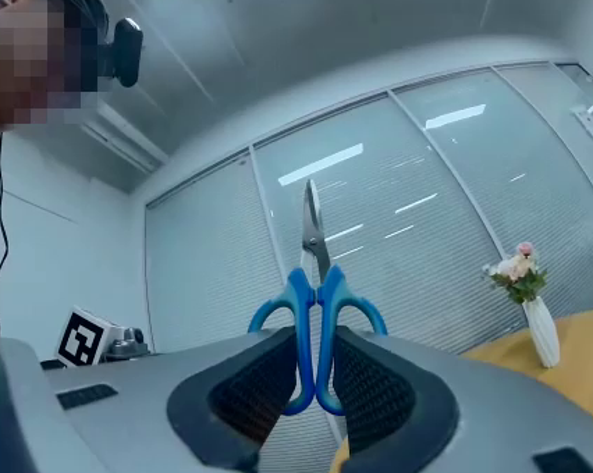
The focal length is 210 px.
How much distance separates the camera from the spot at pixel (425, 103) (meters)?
Depth: 1.159 meters.
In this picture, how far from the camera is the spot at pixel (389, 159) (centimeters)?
Approximately 113.1 centimeters.
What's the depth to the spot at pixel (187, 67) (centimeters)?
127.5 centimeters or so.
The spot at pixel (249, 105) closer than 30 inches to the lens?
No.
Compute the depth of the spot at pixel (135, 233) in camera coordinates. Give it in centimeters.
I'd say 157.0 centimeters.
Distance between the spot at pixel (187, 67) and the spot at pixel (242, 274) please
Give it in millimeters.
The distance is about 1629 millimeters.
